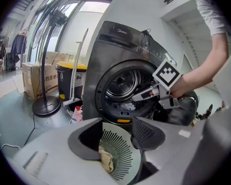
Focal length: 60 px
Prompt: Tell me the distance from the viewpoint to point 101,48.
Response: 21.4 centimeters

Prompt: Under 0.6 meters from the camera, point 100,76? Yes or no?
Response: yes

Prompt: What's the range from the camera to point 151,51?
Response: 22.9 centimeters

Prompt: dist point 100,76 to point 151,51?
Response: 29.7 centimeters

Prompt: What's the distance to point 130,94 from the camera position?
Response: 82.8 centimeters

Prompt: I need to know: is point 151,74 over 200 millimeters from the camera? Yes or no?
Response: yes

